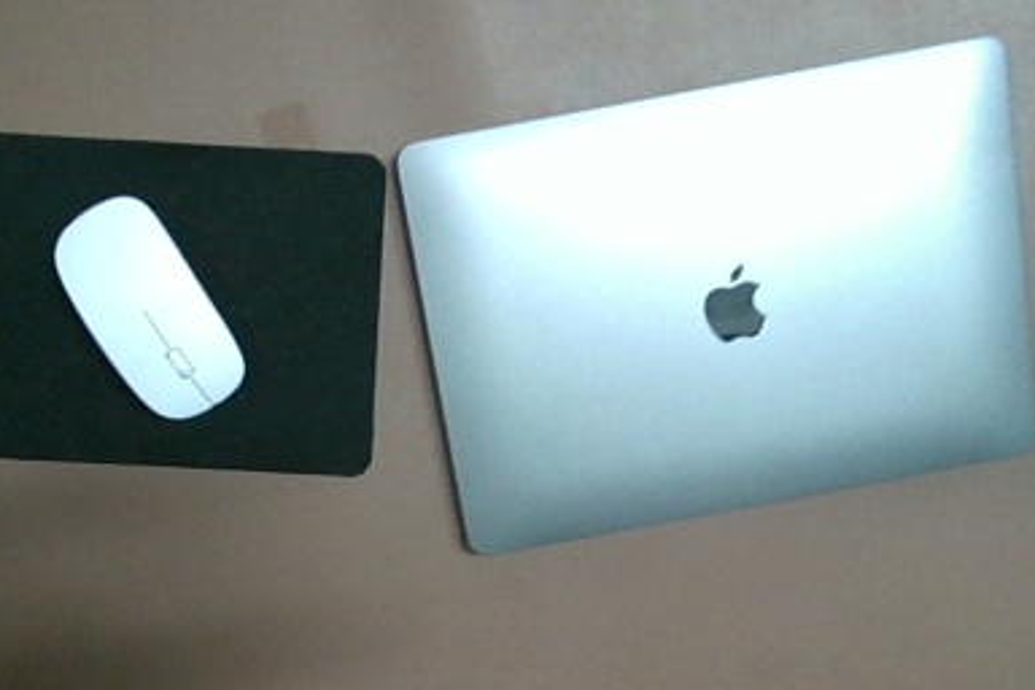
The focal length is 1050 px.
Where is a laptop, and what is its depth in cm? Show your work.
Pixel: (720, 297)
Edge pixels: (432, 352), (1020, 243)
Apparent size = √((1020 − 432)² + (352 − 243)²) = 598 px
Real size ≈ 30.2 cm
Depth = focal length × real size ÷ apparent size = 1050 × 30.2 ÷ 598 = 53.0 cm
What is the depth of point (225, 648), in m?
0.55
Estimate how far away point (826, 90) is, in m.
0.51
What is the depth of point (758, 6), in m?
0.51
